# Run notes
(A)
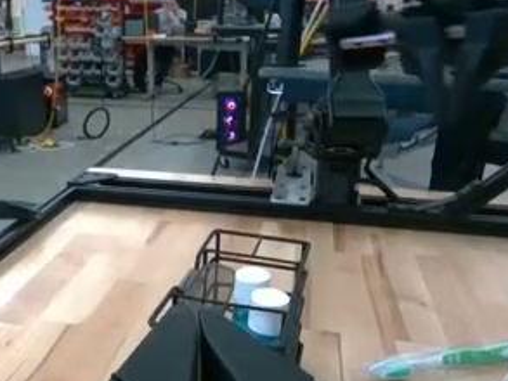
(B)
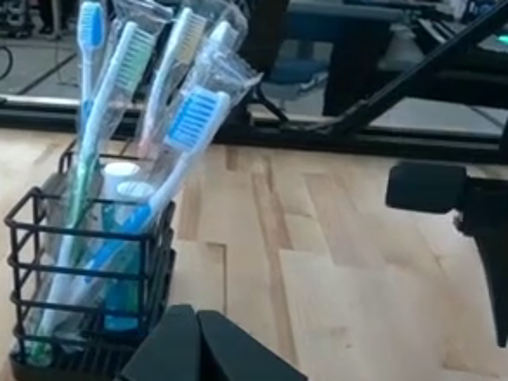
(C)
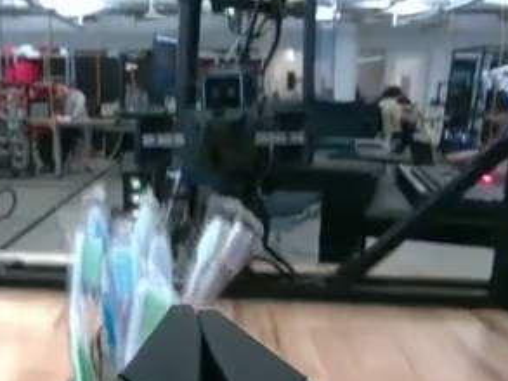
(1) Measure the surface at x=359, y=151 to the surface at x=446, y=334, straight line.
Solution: Approx. 65.1 cm.
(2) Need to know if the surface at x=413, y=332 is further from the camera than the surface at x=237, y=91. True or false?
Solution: True.
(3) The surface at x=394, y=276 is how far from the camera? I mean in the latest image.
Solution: Approx. 85.9 cm.
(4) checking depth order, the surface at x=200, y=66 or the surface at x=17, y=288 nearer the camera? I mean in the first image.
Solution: The surface at x=17, y=288.
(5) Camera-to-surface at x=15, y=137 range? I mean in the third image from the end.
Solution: Approx. 354.3 cm.
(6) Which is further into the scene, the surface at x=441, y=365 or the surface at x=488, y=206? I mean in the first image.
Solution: The surface at x=488, y=206.
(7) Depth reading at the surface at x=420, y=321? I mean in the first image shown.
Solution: Approx. 54.1 cm.
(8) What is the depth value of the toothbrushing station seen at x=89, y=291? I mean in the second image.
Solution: Approx. 30.1 cm.
